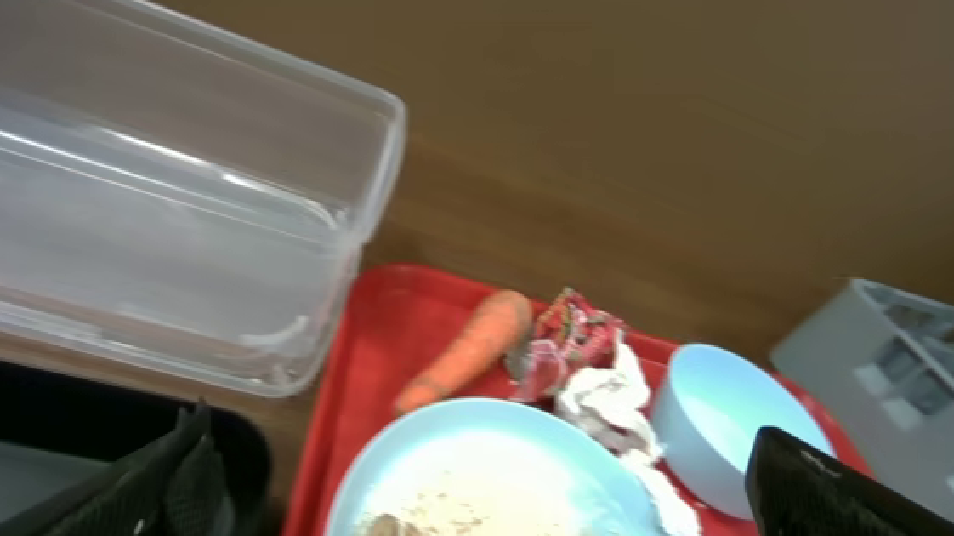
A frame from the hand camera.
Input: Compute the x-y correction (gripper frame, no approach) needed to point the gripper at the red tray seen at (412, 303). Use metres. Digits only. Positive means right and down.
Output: [-0.050, 0.125]
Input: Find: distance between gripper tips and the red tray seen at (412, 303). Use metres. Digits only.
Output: 0.294
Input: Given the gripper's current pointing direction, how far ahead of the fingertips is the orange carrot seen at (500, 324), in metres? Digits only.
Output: 0.230
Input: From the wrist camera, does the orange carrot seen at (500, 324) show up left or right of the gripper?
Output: right
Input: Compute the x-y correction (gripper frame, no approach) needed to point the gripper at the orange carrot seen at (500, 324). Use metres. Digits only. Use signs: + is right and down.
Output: [0.011, 0.121]
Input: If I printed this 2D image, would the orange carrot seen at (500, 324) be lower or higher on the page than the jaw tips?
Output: higher
